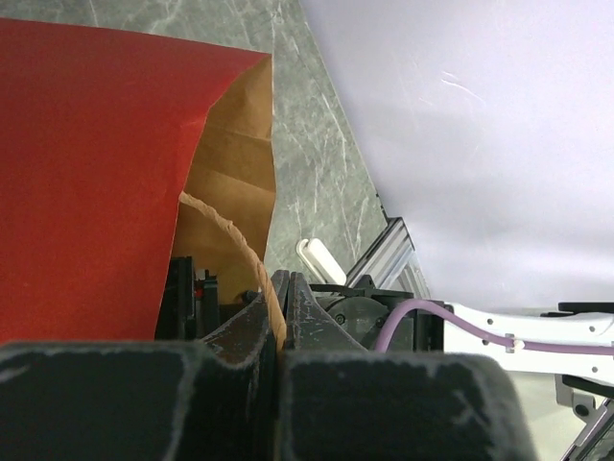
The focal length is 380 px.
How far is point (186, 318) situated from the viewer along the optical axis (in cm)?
17.5

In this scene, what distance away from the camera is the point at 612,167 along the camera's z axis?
0.586m

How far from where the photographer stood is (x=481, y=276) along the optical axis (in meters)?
0.835

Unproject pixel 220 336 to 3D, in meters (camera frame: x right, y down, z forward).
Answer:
(-0.019, 0.023, 0.084)

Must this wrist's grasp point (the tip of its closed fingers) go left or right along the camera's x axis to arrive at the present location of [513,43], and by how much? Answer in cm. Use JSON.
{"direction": "right", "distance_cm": 31.6}

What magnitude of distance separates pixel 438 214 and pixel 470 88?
0.269m

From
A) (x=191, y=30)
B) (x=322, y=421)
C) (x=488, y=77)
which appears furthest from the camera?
(x=488, y=77)

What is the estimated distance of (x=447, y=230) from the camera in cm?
82.0

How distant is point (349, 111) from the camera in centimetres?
78.8

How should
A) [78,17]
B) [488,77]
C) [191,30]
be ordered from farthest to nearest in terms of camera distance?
[488,77] → [191,30] → [78,17]

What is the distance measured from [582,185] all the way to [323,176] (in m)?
0.437

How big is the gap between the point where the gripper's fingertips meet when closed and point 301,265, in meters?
0.476

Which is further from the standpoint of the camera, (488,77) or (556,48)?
(488,77)

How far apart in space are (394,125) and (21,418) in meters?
0.781

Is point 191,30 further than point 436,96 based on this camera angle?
No

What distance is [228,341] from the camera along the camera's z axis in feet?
0.264

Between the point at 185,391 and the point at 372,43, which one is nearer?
the point at 185,391

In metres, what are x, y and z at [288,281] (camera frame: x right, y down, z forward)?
(-0.006, 0.017, 0.128)

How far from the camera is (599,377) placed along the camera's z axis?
0.316m

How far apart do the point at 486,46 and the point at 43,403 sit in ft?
2.324

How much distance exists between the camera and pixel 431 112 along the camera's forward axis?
0.695m

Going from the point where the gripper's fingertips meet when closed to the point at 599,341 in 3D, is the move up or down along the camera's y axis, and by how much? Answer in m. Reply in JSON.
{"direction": "down", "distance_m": 0.074}

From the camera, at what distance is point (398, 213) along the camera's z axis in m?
0.865

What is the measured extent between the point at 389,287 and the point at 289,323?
2.445 feet

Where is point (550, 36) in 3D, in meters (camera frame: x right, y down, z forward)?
(0.355, -0.285, 0.539)

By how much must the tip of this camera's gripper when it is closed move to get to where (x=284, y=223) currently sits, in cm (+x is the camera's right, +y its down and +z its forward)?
(-3.6, -3.4, 45.2)

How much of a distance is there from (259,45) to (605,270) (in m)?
0.728
